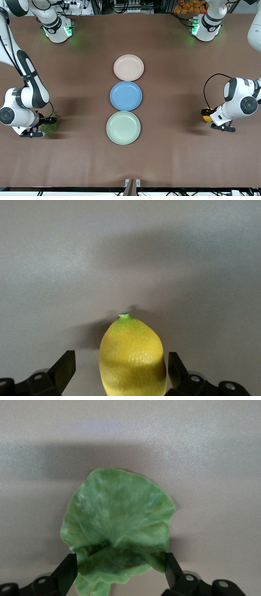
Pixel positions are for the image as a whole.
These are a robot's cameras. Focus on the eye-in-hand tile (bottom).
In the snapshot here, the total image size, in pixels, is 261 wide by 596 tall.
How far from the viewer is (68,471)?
0.458 ft

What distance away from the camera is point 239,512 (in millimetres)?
149

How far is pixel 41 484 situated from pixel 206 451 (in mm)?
149

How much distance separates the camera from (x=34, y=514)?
150 millimetres

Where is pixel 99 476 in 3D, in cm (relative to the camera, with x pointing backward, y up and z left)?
(-13.7, 1.9, 2.7)

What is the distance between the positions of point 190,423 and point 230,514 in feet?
0.30

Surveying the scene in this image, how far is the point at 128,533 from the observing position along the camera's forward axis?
0.14 m

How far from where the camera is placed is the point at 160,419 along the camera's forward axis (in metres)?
0.13

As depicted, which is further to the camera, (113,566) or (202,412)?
(113,566)

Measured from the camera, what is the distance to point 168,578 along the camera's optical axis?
0.433 feet

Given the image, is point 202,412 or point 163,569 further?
point 163,569

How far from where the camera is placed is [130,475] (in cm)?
13.6

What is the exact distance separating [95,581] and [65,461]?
0.374 feet

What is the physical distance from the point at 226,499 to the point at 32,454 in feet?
0.59

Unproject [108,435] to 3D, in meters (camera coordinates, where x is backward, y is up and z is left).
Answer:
(-0.131, 0.052, 0.020)

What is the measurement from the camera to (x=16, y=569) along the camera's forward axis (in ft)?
0.55
